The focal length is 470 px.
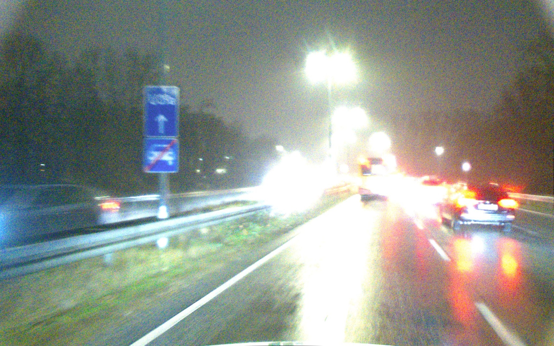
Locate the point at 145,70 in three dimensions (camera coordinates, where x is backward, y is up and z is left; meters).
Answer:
(-8.54, 1.74, 2.50)

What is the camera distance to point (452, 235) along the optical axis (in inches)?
511

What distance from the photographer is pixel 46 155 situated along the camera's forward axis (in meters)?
46.2

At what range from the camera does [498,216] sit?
14175mm

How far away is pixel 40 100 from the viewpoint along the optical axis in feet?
151

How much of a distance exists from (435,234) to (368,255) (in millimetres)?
4451

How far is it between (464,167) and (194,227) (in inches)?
1803

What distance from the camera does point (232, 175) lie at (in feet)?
200

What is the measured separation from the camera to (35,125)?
45.2 metres

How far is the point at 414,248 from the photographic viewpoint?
10257 mm

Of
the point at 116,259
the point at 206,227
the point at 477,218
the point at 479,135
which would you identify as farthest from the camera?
the point at 479,135

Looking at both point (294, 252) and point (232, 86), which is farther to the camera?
point (294, 252)

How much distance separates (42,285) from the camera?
218 inches

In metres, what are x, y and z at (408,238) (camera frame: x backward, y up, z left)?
(-12.10, -1.70, -3.29)

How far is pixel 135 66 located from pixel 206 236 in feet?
12.9

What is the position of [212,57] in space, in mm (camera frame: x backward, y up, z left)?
(-8511, 1958, 1267)

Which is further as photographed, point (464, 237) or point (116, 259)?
point (464, 237)

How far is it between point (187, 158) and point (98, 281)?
3.09 meters

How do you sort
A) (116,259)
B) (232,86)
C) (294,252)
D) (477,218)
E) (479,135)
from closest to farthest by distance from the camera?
(116,259) → (232,86) → (294,252) → (477,218) → (479,135)

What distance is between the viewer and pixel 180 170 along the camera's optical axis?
853cm

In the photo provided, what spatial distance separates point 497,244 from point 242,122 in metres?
6.98

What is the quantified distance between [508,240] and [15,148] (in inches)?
1586

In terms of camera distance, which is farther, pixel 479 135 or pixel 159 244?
pixel 479 135
